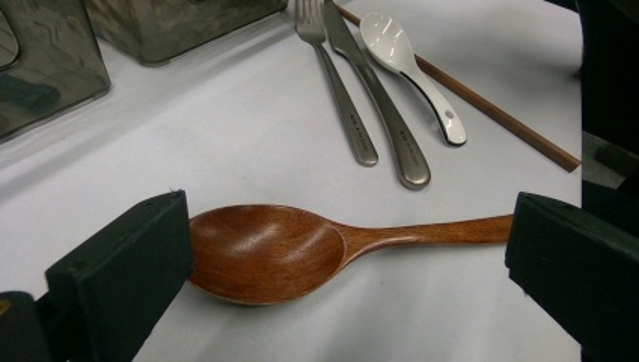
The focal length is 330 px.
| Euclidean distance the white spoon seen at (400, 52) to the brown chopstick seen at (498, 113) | 86 millimetres. |
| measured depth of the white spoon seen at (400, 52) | 254 millimetres. |
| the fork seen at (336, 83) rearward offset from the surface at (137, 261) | 157 millimetres. |
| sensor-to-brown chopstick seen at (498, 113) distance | 236 millimetres. |
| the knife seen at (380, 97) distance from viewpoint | 222 millimetres. |
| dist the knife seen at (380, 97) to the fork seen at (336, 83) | 31 millimetres. |
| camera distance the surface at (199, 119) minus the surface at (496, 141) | -39 millimetres. |
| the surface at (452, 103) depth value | 242 millimetres. |
